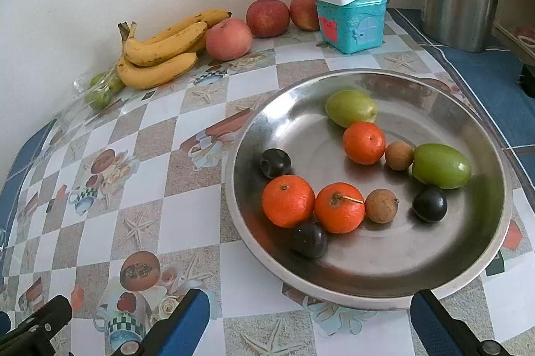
- To pick up the orange seen at (288,195), how wide is it across (m)?
- 0.038 metres.
- Work out which of the round steel tray and the teal box is closer to the camera.
- The round steel tray.
- From the camera, how far is the orange seen at (288,195) (m)?
- 0.187 metres.
